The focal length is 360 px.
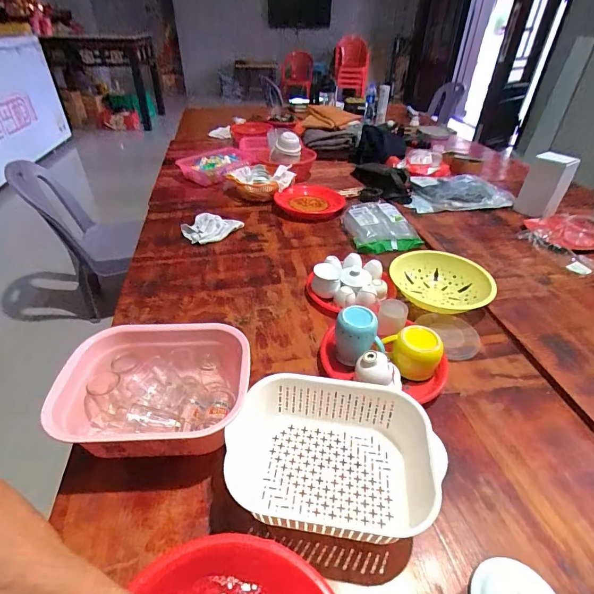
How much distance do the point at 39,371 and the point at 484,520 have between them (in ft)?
5.917

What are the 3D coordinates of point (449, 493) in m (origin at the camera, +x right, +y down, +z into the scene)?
(0.231, 0.298, 0.543)

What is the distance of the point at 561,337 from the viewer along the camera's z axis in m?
0.812

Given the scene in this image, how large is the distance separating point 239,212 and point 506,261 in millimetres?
904

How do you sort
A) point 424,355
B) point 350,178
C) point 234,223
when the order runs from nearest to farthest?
point 424,355 → point 234,223 → point 350,178

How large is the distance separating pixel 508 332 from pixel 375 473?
1.601ft

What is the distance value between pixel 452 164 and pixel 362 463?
151.8 centimetres

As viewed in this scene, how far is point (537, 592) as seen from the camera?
1.247 feet

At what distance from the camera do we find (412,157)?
5.239 feet

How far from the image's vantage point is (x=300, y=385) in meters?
0.612

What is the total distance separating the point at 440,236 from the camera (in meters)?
1.242

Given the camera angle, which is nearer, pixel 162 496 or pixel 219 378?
pixel 162 496

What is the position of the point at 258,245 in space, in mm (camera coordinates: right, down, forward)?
(-122, -165, 1142)

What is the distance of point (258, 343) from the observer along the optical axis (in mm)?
799

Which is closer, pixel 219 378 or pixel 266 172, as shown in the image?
pixel 219 378

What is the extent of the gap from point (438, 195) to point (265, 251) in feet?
2.262

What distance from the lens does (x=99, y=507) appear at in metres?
0.535

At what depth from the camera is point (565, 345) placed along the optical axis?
31.20 inches

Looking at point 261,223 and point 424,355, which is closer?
point 424,355

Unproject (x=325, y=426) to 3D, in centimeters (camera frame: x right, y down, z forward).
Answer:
(5.1, 22.7, 63.1)

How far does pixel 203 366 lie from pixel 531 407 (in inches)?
24.34

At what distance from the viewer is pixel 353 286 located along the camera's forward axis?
900mm

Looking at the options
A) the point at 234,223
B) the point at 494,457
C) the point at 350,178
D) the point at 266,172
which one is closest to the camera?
the point at 494,457
